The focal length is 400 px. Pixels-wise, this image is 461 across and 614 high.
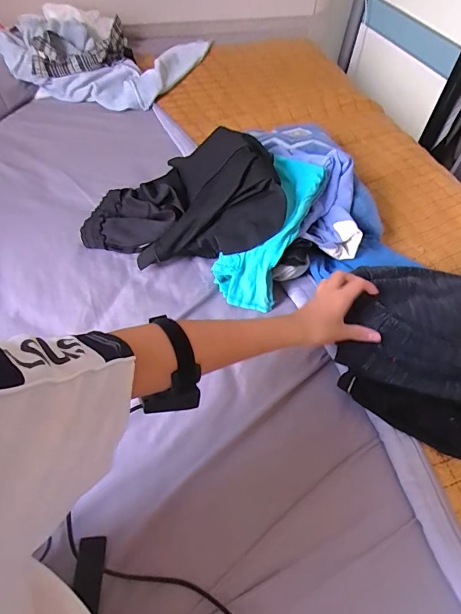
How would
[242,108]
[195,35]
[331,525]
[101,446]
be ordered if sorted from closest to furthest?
[101,446] → [331,525] → [242,108] → [195,35]

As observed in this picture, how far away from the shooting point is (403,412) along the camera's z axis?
1.971 ft

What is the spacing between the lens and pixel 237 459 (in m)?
0.556

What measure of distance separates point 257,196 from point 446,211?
51.5 cm

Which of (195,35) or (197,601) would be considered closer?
(197,601)

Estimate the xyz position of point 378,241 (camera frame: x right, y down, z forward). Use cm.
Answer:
(30.1, -13.3, 81.7)

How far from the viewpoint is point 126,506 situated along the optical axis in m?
0.521

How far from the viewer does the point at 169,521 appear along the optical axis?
0.515 meters

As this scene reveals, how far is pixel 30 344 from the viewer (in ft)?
0.966

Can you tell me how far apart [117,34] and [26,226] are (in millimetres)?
665

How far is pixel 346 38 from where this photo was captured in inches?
71.65

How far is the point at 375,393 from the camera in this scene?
0.618m

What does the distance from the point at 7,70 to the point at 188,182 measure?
0.630 metres

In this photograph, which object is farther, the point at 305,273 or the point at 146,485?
the point at 305,273

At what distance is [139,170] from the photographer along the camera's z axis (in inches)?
38.73

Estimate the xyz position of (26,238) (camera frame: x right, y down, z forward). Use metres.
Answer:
(-0.413, -0.138, 0.812)

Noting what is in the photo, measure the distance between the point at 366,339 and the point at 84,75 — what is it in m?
1.019

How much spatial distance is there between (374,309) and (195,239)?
0.328m

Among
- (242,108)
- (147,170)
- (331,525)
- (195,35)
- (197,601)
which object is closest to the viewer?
(197,601)

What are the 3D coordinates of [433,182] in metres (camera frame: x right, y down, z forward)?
(0.506, -0.310, 1.003)

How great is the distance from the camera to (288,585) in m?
0.485

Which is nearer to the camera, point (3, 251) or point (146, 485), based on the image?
point (146, 485)

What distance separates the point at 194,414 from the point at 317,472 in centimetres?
19.3
